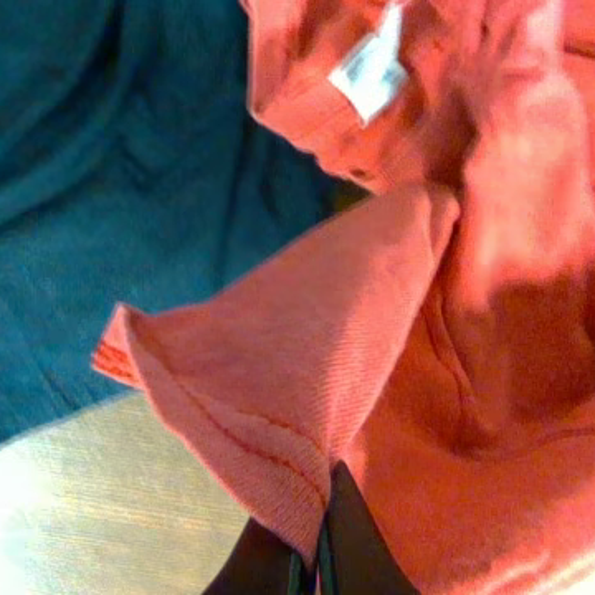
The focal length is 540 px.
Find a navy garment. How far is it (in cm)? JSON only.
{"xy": [42, 176], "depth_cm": 23.6}
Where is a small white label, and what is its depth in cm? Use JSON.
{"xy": [369, 76], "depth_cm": 22.1}
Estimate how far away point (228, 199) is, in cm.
24.2
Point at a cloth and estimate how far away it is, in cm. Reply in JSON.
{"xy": [541, 339], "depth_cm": 22.4}
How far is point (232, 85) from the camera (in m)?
0.236
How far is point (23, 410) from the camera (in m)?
0.255
